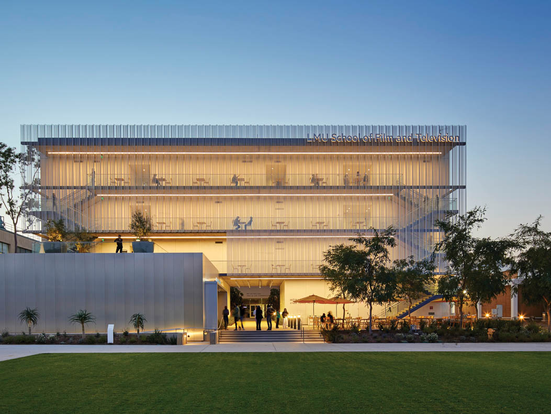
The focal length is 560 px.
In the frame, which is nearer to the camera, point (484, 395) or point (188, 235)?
point (484, 395)

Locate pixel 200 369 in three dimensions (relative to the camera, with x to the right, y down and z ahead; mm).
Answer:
(-2392, 5151, 17691)

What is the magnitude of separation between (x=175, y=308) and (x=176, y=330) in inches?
46.3

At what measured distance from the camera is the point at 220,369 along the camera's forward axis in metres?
17.8

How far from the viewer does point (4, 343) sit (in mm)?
27996

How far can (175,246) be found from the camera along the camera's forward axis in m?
49.0

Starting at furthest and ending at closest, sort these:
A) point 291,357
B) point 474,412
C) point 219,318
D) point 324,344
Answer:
point 219,318 > point 324,344 > point 291,357 > point 474,412

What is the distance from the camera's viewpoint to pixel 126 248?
3622cm

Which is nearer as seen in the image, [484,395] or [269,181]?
[484,395]

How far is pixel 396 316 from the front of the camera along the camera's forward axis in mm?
39738

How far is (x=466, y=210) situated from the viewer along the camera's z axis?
47.4 meters

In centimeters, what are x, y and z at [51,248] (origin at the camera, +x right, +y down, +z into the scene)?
(-1283, 238, 3151)

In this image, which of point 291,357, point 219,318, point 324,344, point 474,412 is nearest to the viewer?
point 474,412

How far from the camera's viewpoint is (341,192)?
1867 inches

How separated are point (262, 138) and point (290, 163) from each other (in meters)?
3.27

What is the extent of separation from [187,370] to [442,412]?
887 cm

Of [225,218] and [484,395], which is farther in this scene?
[225,218]

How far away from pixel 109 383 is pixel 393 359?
427 inches

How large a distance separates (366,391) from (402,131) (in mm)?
37102

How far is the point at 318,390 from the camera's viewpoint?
13.6 m

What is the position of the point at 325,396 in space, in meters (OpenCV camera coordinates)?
(1.12, 4.28, 12.77)

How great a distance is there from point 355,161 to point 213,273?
16.6 m

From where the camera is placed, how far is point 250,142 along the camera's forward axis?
46983 mm
